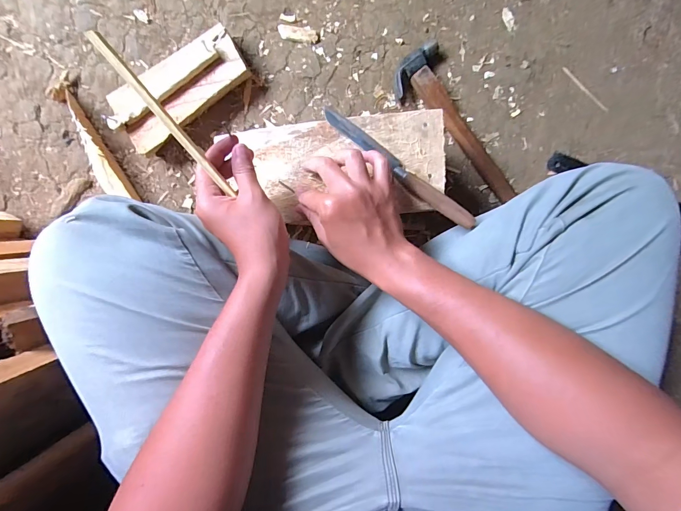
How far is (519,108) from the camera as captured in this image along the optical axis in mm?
534

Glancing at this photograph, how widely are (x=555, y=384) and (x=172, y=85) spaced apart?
1.829ft

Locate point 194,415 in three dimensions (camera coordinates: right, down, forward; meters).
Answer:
(-0.115, 0.126, 0.275)

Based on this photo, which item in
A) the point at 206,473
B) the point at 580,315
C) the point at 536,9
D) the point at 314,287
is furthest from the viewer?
the point at 536,9

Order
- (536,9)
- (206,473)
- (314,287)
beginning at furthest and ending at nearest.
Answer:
(536,9), (314,287), (206,473)

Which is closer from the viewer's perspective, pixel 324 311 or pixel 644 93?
pixel 324 311

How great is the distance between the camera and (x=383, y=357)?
0.428 meters

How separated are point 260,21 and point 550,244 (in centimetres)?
50.2

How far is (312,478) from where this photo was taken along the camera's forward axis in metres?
0.328

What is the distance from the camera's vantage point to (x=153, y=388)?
0.312 metres

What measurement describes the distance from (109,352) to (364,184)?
27.8cm

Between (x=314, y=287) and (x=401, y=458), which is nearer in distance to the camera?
(x=401, y=458)

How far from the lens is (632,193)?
1.003 ft

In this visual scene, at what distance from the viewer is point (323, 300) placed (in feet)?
1.428

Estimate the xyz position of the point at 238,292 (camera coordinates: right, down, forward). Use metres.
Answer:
(-0.093, 0.033, 0.317)

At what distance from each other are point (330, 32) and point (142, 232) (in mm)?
408

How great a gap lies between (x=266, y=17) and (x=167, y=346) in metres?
0.483

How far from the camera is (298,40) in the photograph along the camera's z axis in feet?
1.703

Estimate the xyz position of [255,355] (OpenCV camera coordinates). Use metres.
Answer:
(-0.075, 0.088, 0.306)

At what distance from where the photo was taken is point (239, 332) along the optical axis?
0.303 m

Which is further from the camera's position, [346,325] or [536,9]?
[536,9]

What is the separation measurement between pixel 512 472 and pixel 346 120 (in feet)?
1.295

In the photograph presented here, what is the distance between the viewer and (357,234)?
0.342m
